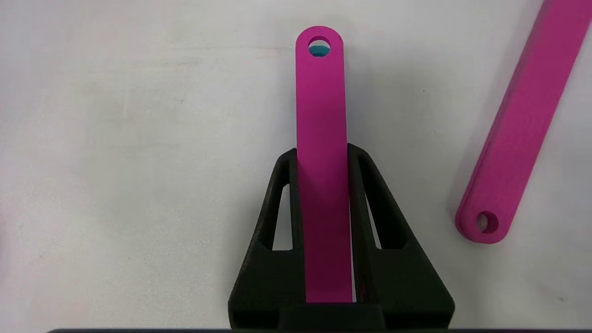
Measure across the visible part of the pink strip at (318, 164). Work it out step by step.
Physical size ≈ 1.9 cm
Edge pixels: (298, 165), (347, 163)
Size in the image = √((347 - 298)² + (165 - 163)²) = 49 px
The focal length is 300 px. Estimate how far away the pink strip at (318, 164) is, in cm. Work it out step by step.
Depth = focal length × physical size / size in the image = 300 × 1.9 / 49 = 11.6 cm
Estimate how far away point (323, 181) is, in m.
0.119
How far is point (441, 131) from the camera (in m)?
0.132
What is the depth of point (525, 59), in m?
0.129
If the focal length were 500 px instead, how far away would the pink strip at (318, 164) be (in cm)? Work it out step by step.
Depth = focal length × physical size / size in the image = 500 × 1.9 / 49 = 19.4 cm
